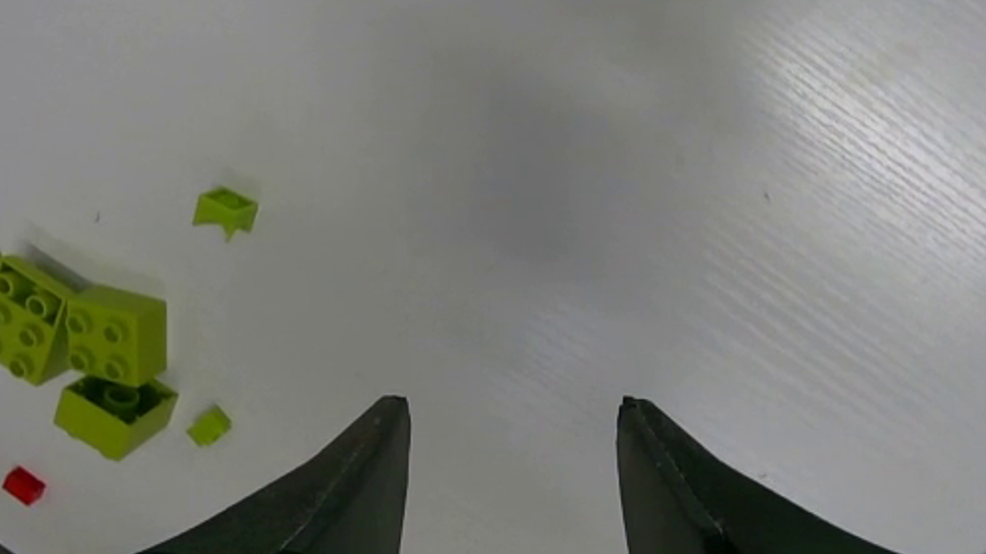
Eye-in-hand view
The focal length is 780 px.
Find the left/right offset of the lime brick near (112, 417) relative to the tips of the gripper. Use millimetres. Tell me briefly.
Answer: 159 millimeters to the left, more or less.
Report the distance the lime brick near (112, 417) lies ahead of the fingertips along the gripper's heading. Use millimetres. Tell me briefly.
Answer: Approx. 85 millimeters.
